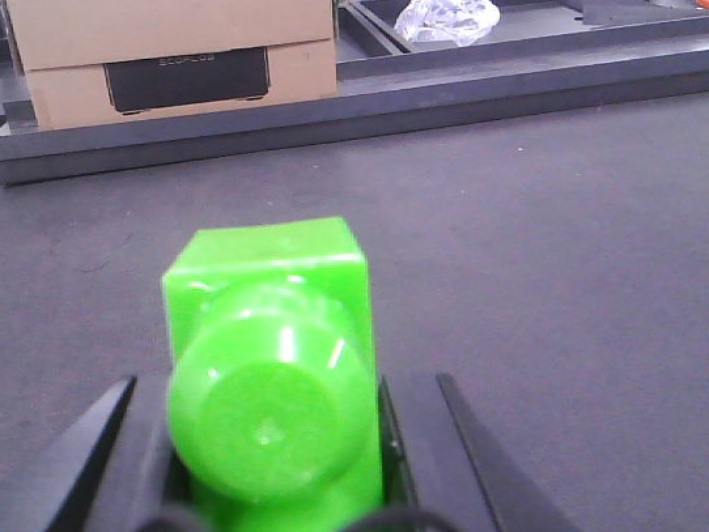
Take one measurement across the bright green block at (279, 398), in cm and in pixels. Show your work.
Actual size: about 2.8 cm
Edge pixels: (168, 407), (377, 392)
Size in the image = sqrt((377 - 168)^2 + (407 - 392)^2) = 210 px
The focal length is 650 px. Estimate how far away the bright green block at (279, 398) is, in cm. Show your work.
Depth = focal length * actual size / size in the image = 650 * 2.8 / 210 = 8.7 cm
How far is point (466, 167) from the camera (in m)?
0.966
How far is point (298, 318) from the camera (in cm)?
9.0
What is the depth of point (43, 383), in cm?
64.3
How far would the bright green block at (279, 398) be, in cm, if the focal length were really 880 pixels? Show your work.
Depth = focal length * actual size / size in the image = 880 * 2.8 / 210 = 11.7 cm
